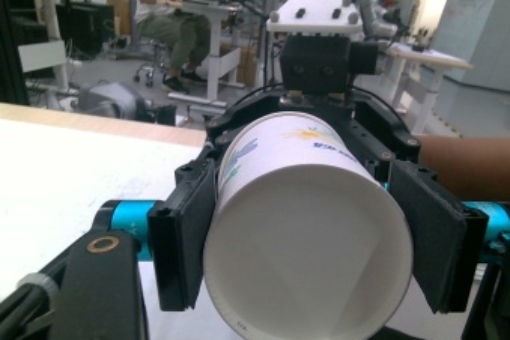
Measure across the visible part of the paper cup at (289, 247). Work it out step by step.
True span ≈ 5.1 cm
Edges: (218, 310), (370, 178)
Span in pixels = √((370 - 218)² + (310 - 178)²) = 201 px
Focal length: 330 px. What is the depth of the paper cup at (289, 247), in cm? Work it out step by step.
Depth = focal length · true span / span in pixels = 330 · 5.1 / 201 = 8.4 cm
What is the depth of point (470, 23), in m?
4.223
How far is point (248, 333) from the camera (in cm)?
8.7
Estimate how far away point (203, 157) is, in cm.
18.8
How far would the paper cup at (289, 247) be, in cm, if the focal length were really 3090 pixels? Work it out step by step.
Depth = focal length · true span / span in pixels = 3090 · 5.1 / 201 = 78.4 cm
